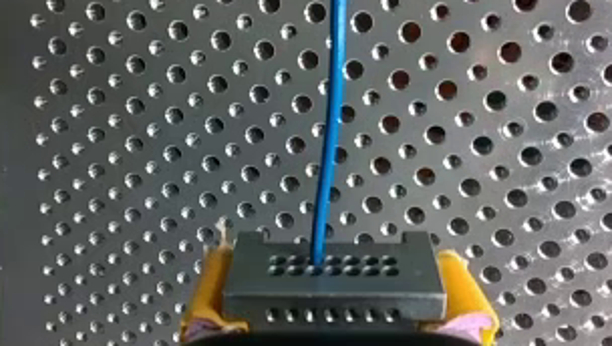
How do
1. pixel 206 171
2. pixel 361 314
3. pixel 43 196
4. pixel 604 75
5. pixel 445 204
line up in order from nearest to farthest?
pixel 361 314
pixel 604 75
pixel 445 204
pixel 206 171
pixel 43 196

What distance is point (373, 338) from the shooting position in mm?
82

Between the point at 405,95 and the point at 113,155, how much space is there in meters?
0.151

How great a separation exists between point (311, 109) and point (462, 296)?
16.2 centimetres

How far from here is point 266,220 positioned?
298 mm

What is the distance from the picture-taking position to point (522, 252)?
270 mm

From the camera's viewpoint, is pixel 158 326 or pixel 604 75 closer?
pixel 604 75

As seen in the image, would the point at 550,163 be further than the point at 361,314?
Yes

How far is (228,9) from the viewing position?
262 millimetres

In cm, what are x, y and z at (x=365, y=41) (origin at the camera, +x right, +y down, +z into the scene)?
(2.5, -5.5, 25.2)

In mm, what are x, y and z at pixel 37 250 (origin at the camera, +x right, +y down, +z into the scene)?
(-150, 43, 344)

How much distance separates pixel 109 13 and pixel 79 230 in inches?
4.75

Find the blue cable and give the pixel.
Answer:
(335, 105)

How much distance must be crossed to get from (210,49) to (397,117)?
88mm

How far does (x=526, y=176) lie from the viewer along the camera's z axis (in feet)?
0.842

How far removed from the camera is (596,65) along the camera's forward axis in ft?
0.764

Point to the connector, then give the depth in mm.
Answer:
[335, 278], 116 mm

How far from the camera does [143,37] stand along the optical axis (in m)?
0.278

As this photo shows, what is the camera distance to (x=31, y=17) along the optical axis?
0.948 ft
